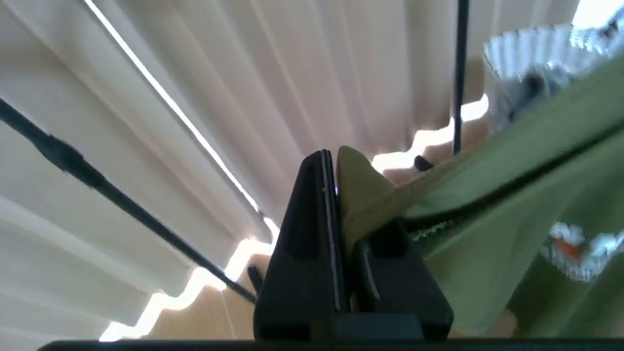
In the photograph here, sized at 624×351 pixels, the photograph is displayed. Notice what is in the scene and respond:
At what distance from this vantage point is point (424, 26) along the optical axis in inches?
35.84

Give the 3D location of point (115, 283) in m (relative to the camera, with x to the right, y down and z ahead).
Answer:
(-0.643, 0.357, 1.054)

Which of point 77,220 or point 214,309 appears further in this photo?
point 214,309

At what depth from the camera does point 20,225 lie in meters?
0.772

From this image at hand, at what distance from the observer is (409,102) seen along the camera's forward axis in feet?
3.578

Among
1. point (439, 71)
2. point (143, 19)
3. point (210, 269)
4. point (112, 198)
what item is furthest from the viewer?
point (439, 71)

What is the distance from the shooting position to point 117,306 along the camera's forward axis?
1.110m

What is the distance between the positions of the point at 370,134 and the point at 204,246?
68.1cm

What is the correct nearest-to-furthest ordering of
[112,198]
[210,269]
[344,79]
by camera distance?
[112,198] < [210,269] < [344,79]

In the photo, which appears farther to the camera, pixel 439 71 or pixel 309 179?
pixel 439 71

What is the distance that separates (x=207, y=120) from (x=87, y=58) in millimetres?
266

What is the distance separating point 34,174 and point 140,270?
0.463 meters

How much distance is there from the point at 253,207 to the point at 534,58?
93.3 cm

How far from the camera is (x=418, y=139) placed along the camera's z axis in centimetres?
125.3

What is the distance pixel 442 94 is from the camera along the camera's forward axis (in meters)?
1.137

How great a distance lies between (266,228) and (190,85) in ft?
1.960

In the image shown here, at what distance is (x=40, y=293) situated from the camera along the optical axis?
3.004 feet

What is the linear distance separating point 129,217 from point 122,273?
9.98 inches

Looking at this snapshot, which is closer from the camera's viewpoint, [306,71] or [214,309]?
[306,71]

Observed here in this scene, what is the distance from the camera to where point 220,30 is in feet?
2.228

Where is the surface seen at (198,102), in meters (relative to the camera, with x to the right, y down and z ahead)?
(-0.261, -0.171, 0.751)

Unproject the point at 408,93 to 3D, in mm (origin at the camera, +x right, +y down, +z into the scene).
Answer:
(324, -272, 1055)

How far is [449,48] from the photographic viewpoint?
100.6 cm
